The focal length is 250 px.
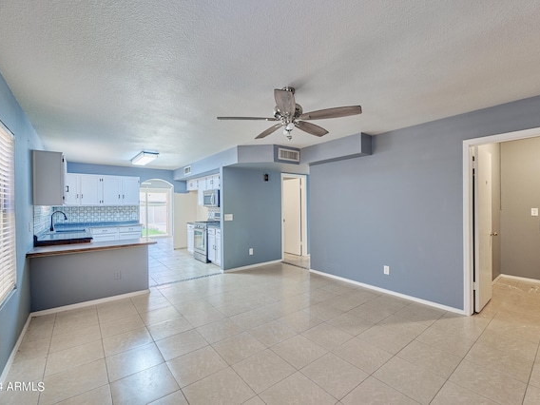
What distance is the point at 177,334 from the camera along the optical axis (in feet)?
9.10

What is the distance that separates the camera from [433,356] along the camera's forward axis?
225cm

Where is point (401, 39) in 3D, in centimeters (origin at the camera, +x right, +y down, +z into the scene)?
(88, -108, 166)

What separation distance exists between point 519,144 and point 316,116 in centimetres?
437

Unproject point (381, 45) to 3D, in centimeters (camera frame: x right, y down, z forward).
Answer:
(77, -108, 172)

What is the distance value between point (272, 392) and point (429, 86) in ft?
9.57

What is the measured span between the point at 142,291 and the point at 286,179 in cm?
421

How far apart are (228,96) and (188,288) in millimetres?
3151

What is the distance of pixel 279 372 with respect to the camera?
6.90 ft

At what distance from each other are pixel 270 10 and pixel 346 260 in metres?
3.86

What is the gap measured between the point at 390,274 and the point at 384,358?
174cm

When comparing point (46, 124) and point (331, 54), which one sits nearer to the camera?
point (331, 54)

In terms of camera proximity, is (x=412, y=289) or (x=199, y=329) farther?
(x=412, y=289)

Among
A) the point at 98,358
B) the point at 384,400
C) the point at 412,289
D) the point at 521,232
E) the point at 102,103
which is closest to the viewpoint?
the point at 384,400

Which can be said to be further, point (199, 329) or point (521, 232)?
point (521, 232)

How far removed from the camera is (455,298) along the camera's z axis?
10.1 ft

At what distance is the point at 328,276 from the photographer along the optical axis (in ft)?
15.4

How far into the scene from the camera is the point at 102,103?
2.81 meters

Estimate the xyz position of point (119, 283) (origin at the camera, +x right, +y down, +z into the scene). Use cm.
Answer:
(-223, 121, 389)

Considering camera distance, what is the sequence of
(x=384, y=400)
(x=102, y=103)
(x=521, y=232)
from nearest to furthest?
(x=384, y=400)
(x=102, y=103)
(x=521, y=232)

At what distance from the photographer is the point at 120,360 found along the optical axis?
7.66 ft

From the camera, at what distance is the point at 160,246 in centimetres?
834

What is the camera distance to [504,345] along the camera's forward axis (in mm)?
2357
